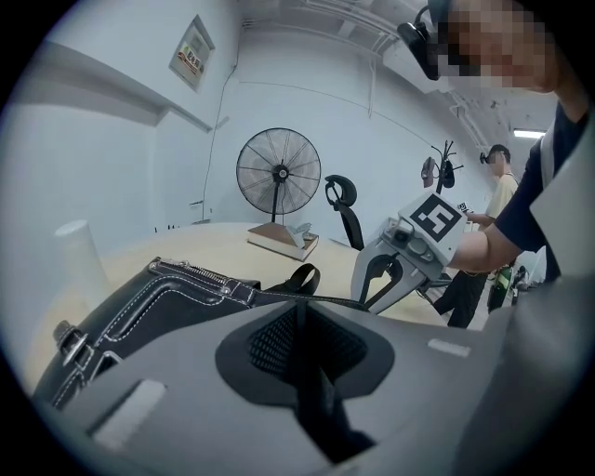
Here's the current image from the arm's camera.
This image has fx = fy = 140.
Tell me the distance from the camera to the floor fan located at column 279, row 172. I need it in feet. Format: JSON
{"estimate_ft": 4.0}
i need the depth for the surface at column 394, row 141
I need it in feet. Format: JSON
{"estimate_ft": 4.8}
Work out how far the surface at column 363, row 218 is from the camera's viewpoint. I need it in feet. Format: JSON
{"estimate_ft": 5.8}
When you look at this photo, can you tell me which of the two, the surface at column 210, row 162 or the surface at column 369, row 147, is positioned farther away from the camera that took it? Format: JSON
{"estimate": "surface at column 369, row 147"}
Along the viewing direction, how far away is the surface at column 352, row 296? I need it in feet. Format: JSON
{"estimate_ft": 0.6}
